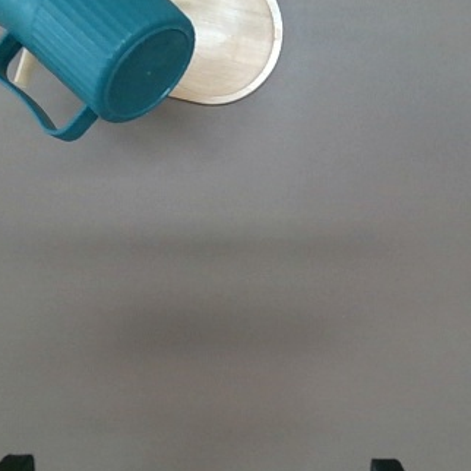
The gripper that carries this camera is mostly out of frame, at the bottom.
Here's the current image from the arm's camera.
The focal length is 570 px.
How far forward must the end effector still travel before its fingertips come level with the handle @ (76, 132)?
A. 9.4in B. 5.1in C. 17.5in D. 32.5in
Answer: A. 9.4in
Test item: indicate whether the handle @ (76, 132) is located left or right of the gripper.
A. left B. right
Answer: A. left
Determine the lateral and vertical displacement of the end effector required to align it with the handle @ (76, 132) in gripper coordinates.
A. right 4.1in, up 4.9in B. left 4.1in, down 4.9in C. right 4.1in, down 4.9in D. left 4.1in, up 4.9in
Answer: D. left 4.1in, up 4.9in
